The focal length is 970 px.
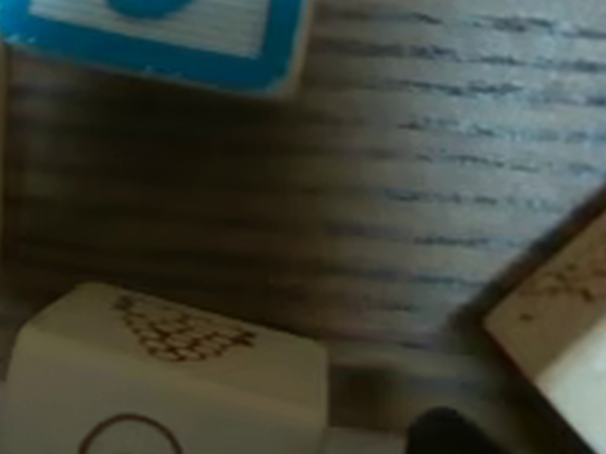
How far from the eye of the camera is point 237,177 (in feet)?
0.397

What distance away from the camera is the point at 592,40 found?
0.120 metres

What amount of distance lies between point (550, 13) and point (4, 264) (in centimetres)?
7.4

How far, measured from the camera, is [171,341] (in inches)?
4.07

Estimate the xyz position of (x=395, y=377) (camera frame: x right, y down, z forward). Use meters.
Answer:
(0.011, 0.018, 0.123)

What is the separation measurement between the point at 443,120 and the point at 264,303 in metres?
0.031

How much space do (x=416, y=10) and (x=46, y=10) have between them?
0.049 metres

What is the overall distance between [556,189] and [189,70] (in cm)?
5.2

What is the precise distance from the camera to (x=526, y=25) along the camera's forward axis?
0.119 m

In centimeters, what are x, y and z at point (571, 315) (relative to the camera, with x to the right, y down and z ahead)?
(2.5, 0.8, 10.0)

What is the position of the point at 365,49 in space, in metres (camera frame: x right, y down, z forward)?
(0.007, -0.022, 0.120)

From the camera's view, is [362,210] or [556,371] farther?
[362,210]

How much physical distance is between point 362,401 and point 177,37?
5.5 cm

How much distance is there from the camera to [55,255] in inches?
4.80

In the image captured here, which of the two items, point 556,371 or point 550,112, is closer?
point 556,371

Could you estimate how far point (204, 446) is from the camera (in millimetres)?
93

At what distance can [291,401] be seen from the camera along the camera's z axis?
95 mm

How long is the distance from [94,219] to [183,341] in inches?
0.99

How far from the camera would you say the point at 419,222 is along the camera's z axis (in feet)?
0.399

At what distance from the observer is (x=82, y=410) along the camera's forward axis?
0.305ft
